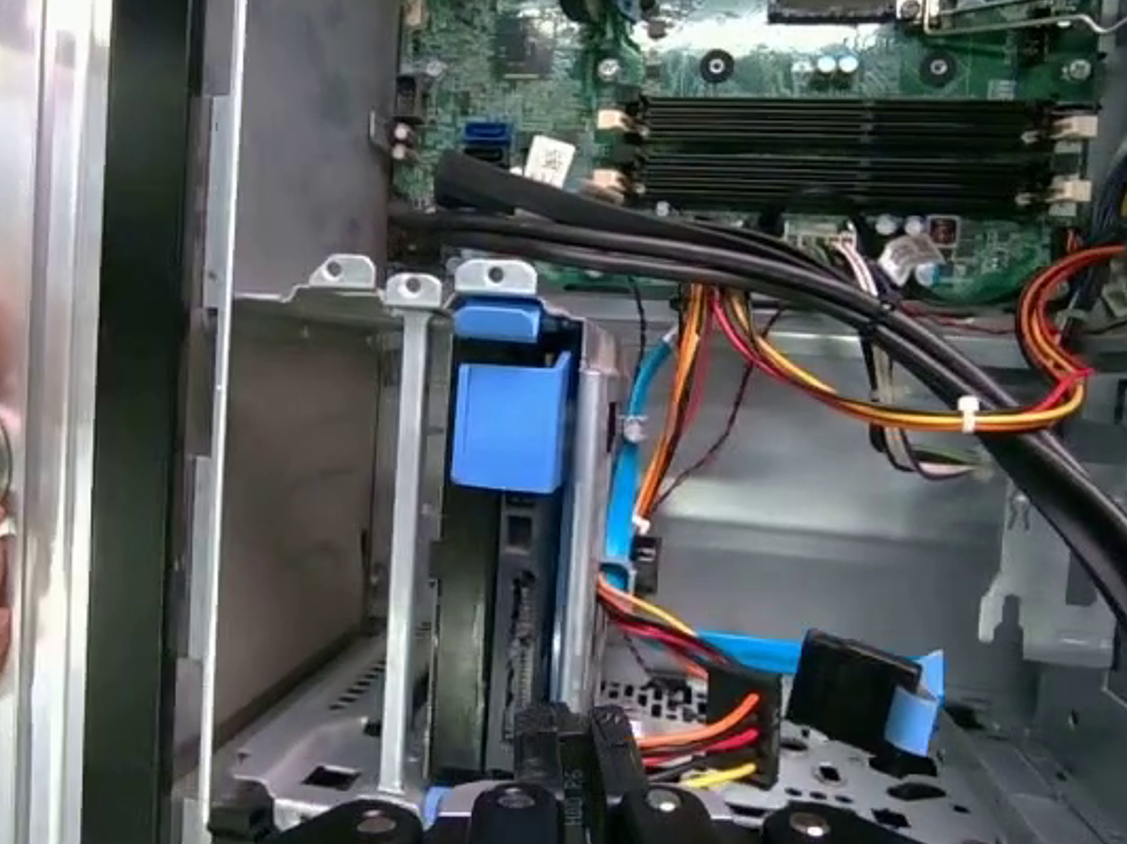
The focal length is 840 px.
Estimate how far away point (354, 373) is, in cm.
31.5
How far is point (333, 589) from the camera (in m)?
0.30
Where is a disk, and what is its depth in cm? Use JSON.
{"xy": [506, 531], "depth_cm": 18.2}
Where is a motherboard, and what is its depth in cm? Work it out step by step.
Location: (798, 22)
Endpoints: (402, 50), (1092, 103)
Size in pixels = sqrt((1092 - 402)^2 + (103 - 50)^2) = 692 px
Real size ≈ 24.2 cm
Depth = focal length * real size / size in pixels = 840 * 24.2 / 692 = 29.4 cm
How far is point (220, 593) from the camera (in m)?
0.22
